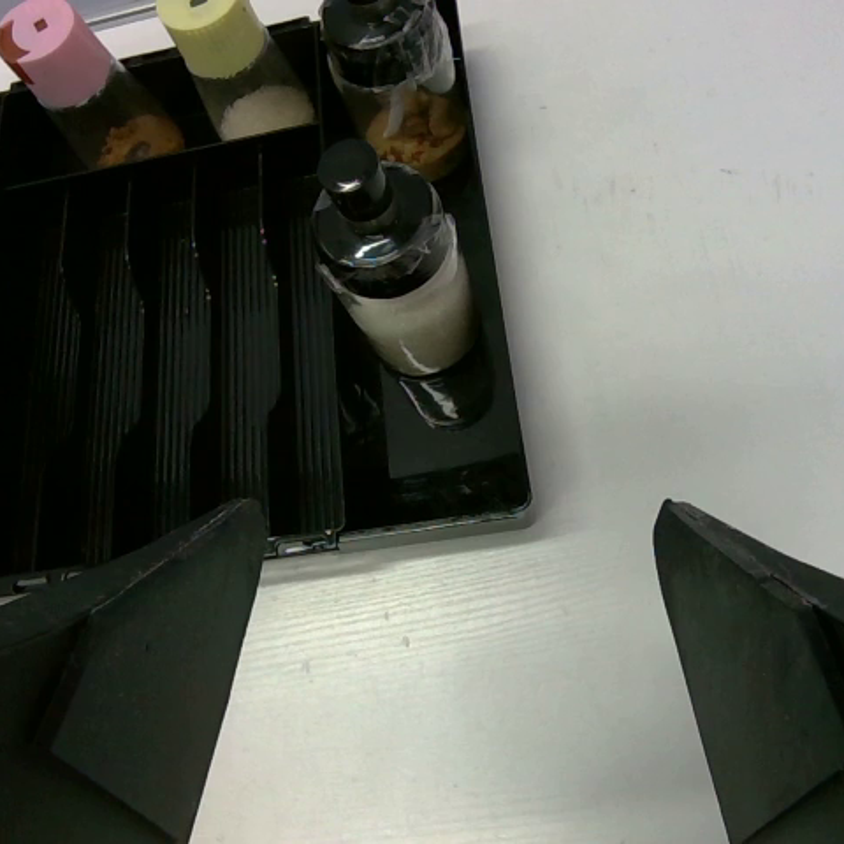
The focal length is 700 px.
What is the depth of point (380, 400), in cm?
38.7
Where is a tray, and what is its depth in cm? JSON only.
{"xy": [169, 368], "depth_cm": 40.7}
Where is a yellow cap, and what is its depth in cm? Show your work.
Location: (217, 34)
Edge pixels: (173, 39), (264, 39)
Span in the image = 264 - 173 = 91 px
True span: about 4.8 cm
Distance from the camera = focal length * true span / span in the image = 700 * 4.8 / 91 = 36.9 cm
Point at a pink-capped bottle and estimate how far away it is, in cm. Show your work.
Location: (102, 109)
Edge pixels: (52, 115), (117, 62)
Span in the image = sqrt((117 - 52)^2 + (115 - 62)^2) = 84 px
True span: about 4.8 cm
Distance from the camera = focal length * true span / span in the image = 700 * 4.8 / 84 = 40.0 cm
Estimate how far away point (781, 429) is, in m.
0.35
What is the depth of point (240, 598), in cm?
13.6
